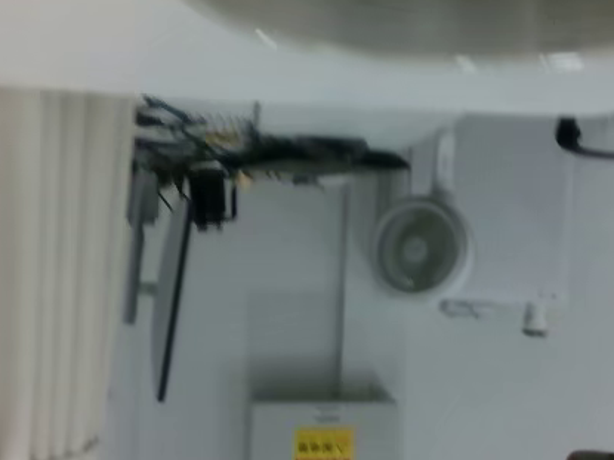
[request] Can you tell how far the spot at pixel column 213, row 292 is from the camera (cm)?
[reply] 311.8 centimeters.
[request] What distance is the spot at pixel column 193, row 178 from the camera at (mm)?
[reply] It's 2106 millimeters away.
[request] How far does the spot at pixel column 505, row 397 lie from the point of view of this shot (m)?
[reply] The spot at pixel column 505, row 397 sits about 3.213 meters away.
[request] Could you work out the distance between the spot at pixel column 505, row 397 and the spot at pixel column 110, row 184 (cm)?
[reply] approx 264.2 centimeters
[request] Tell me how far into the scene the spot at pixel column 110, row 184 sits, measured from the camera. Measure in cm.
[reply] Roughly 80.9 centimeters from the viewpoint.
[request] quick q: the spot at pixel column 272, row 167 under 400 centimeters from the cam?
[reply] Yes.
